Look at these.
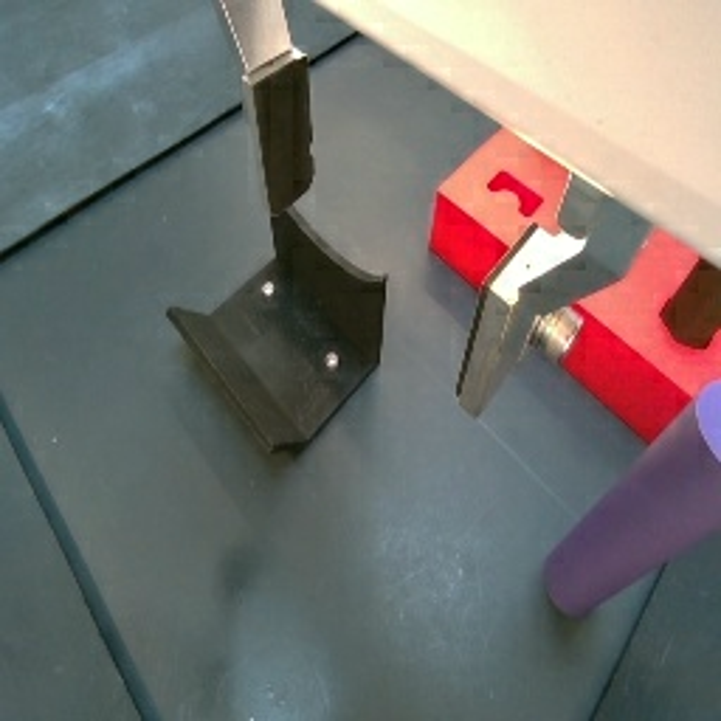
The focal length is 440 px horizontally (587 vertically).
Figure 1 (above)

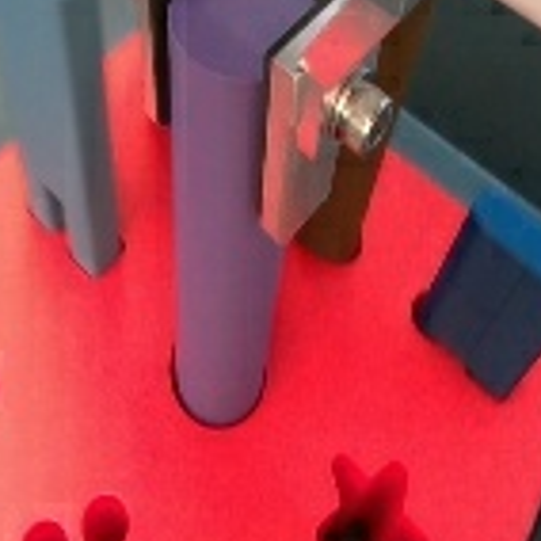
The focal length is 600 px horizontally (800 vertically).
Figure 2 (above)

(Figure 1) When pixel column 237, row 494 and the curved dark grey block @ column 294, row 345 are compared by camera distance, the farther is the curved dark grey block @ column 294, row 345.
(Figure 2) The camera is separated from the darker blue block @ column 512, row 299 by 20.4 centimetres.
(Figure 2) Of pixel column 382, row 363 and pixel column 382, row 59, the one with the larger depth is pixel column 382, row 363.
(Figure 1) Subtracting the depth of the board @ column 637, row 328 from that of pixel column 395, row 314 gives 6.7 centimetres.
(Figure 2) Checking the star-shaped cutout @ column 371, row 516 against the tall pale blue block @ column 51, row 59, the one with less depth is the tall pale blue block.
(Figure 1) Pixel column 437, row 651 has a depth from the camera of 25.8 centimetres.
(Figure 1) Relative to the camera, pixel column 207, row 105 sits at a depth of 47.0 centimetres.
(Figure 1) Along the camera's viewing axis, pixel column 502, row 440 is 31.8 centimetres out.
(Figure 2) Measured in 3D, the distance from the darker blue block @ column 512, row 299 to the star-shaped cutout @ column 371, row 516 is 8.5 centimetres.
